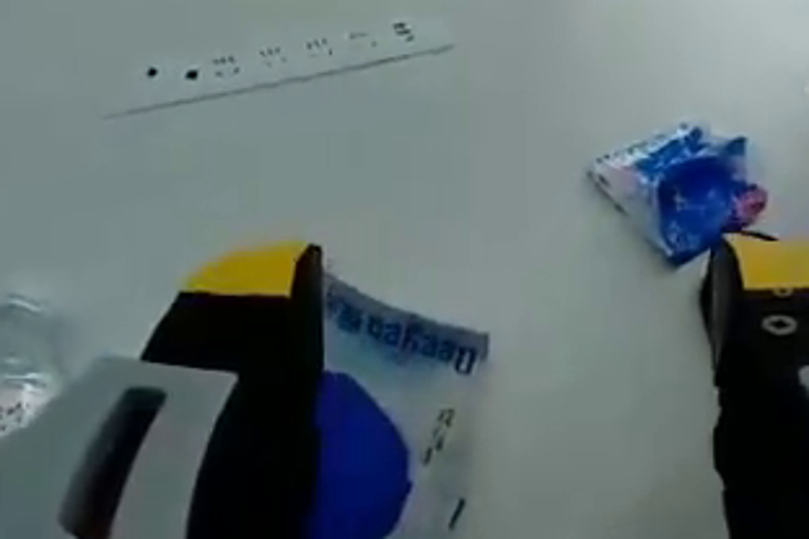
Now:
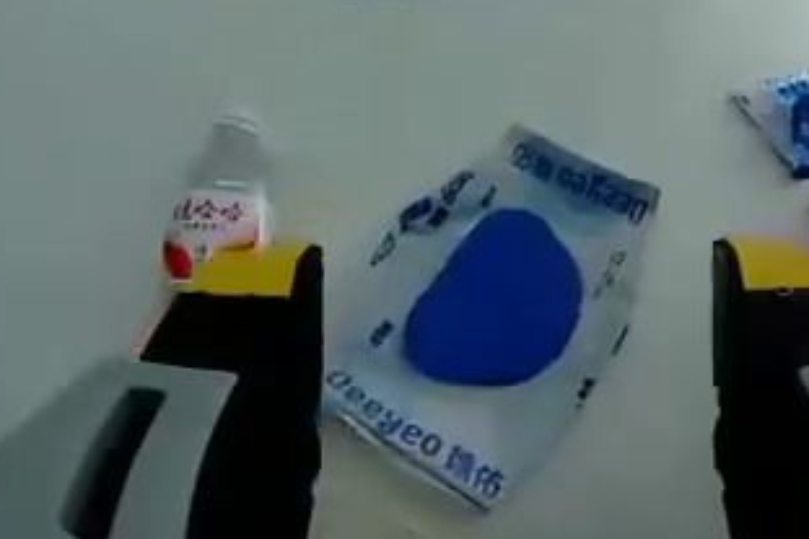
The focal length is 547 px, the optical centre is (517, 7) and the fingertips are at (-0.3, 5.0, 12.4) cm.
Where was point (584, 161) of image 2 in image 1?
[394, 310]
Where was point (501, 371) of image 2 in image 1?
out of view
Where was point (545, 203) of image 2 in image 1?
[354, 359]
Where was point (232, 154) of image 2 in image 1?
[17, 329]
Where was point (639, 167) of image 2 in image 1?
[473, 290]
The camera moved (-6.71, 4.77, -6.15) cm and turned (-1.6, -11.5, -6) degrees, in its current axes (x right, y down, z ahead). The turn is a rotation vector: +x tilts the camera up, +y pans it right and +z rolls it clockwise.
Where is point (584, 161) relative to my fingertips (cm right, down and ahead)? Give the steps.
Same point in image 1: (394, 310)
Lens distortion: too large to triangulate
Estimated depth ≈ 31.3 cm
Right of the camera ≈ 4.0 cm
Down from the camera ≈ 9.2 cm
From the fingertips = (right, down, depth) − fingertips = (4.0, 9.2, 31.3) − (-0.3, 5.0, 12.4) = (4.3, 4.2, 18.9) cm
Is that point where the fingertips would close? no
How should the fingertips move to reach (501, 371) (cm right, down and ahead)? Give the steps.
Same point in image 1: out of view, so can't triangulate
Estimated depth ≈ 21.2 cm
Right of the camera ≈ -0.7 cm
Down from the camera ≈ 16.9 cm
From the fingertips = (right, down, depth) − fingertips = (-0.7, 16.9, 21.2) − (-0.3, 5.0, 12.4) = (-0.4, 11.9, 8.8) cm
Is that point where the fingertips would close? no
